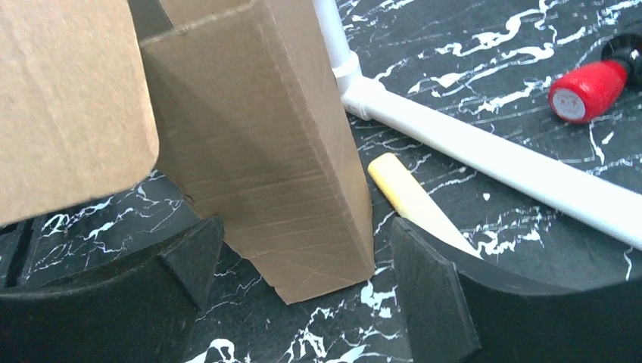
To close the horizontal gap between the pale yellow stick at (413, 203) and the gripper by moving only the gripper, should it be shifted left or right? right
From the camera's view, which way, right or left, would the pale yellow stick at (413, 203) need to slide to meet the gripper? left
